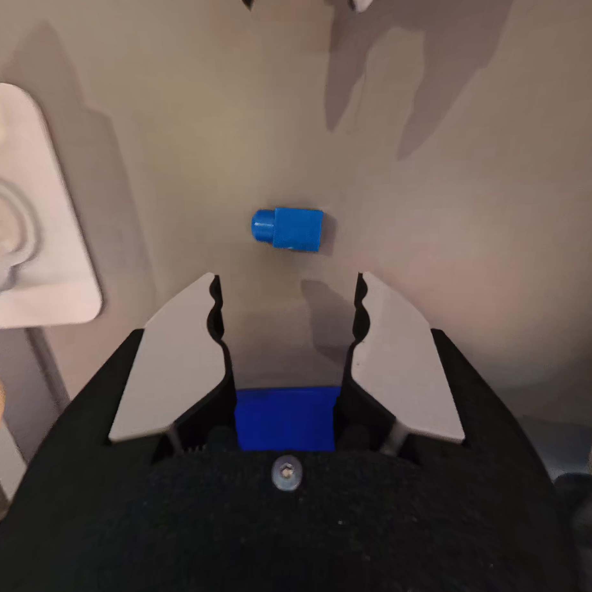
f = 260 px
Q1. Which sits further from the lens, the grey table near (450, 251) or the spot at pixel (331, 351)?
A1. spot at pixel (331, 351)

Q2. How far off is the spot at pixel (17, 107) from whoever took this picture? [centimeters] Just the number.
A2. 22.4

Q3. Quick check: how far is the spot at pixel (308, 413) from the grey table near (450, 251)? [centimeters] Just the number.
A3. 18.7

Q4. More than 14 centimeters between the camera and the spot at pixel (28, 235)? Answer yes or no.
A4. yes

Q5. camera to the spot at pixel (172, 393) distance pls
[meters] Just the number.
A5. 0.067

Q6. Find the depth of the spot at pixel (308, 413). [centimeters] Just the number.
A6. 22.8

